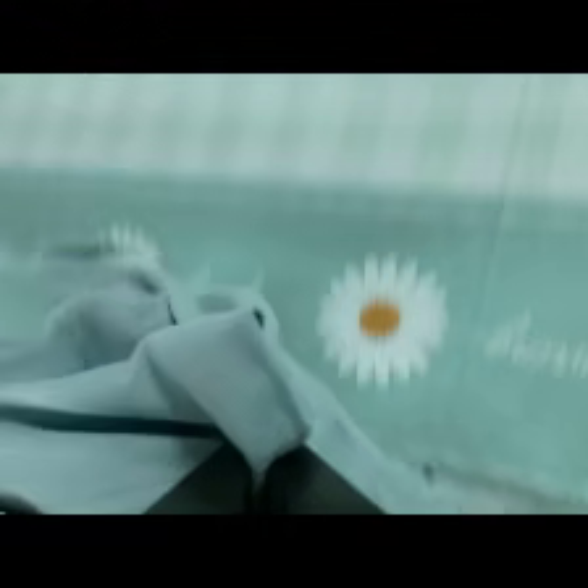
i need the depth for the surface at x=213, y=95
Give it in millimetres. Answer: About 535 mm
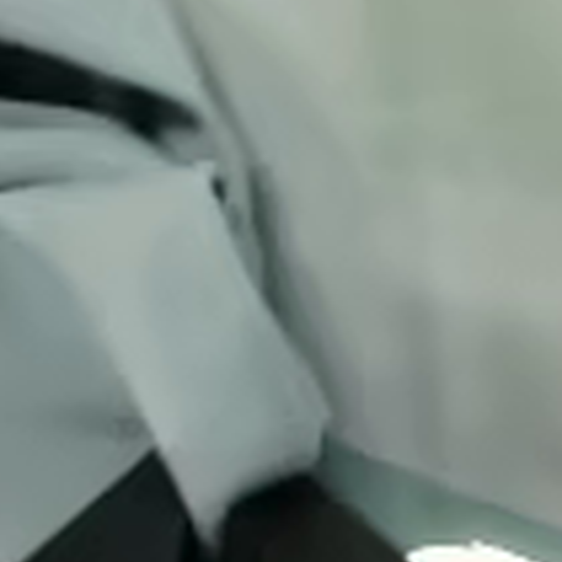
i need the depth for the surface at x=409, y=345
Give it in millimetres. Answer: About 157 mm
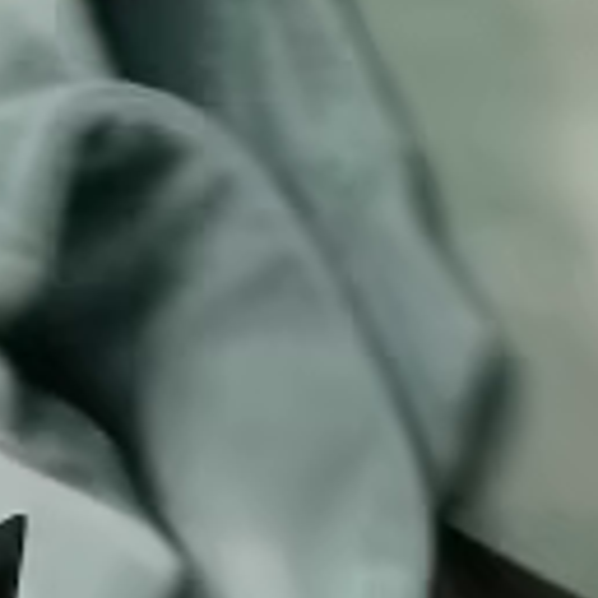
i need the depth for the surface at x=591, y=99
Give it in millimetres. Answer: About 136 mm
